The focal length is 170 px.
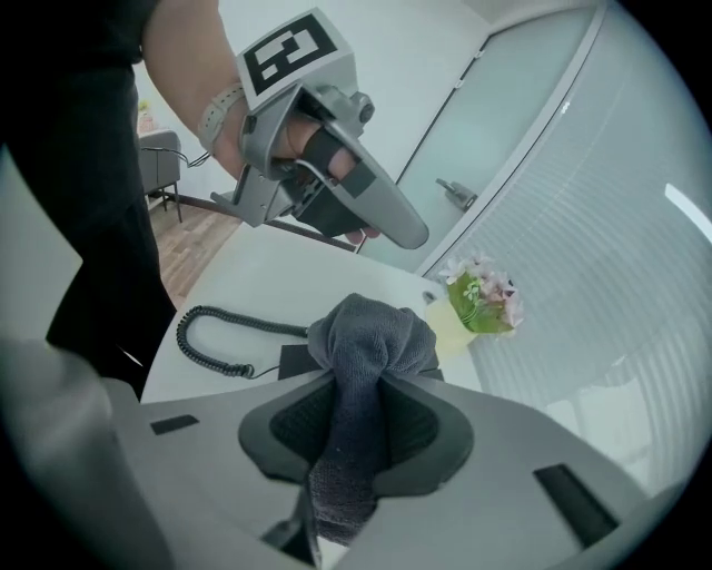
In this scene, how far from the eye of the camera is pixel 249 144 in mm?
74

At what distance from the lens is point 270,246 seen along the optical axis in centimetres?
31.8

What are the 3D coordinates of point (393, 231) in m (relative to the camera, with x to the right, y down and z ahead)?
(0.026, -0.037, 0.114)

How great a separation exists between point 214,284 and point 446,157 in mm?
1064

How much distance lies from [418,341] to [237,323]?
0.22m

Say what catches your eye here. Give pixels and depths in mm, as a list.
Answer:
- cloth [367, 335]: 101 mm

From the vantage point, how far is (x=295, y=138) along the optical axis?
0.08 m

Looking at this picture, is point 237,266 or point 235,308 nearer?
point 235,308

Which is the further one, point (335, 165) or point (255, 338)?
point (255, 338)

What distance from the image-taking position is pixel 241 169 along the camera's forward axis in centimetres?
10.5

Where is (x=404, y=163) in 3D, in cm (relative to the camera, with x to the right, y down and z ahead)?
(37.0, -93.4, 111.5)

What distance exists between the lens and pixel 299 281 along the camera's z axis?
29.6cm

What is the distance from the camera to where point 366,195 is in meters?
0.10

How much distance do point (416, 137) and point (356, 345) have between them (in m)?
1.46

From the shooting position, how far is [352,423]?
85mm

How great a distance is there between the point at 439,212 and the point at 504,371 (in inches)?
25.96

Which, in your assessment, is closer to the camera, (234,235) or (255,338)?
(255,338)

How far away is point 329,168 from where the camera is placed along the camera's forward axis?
0.09 metres
